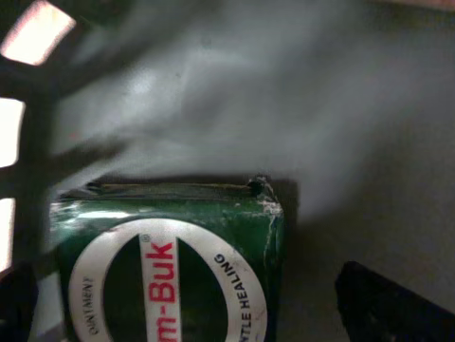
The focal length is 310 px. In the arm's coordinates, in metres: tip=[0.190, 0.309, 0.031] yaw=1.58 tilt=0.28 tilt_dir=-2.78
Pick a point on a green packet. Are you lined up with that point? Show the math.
Green packet: at (169, 252)
Spot straight below the gripper: (180, 280)
Gap right in the picture ≈ -0.001 m
Gap up in the picture ≈ 0.015 m
Picture right, in the arm's axes = (cos(yaw), sin(yaw)) = (cos(1.58), sin(1.58)) = (-0.009, 1.000)
Picture up, in the arm's axes = (-sin(yaw), cos(yaw)) = (-1.000, -0.009)
Move = gap right × picture right + gap up × picture up = -0.001 × (-0.009, 1.000) + 0.015 × (-1.000, -0.009) = (-0.015, -0.001) m
Target = tip + move = (0.190, 0.309) + (-0.015, -0.001) = (0.175, 0.308) m
Length of the move = √((-0.015)² + (-0.001)²) = 0.015 m
Lined up (within 0.02 m)? 0.015 < 0.02, so yes
